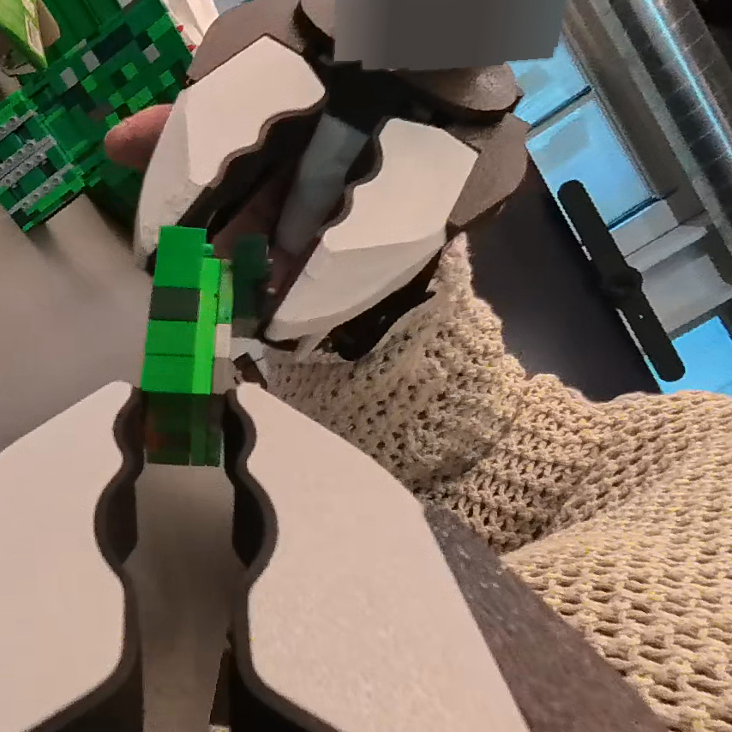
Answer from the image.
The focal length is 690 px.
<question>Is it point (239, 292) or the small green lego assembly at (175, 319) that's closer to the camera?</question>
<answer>the small green lego assembly at (175, 319)</answer>
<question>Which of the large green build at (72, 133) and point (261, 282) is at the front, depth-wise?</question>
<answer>point (261, 282)</answer>
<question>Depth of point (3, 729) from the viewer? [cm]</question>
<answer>approximately 5.5cm</answer>
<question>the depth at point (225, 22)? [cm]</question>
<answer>approximately 20.6cm</answer>
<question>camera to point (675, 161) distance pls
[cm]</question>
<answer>approximately 434.3cm</answer>
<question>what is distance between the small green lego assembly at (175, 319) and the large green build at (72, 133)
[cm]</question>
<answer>approximately 34.6cm</answer>
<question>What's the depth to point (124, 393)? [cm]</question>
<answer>approximately 11.3cm</answer>
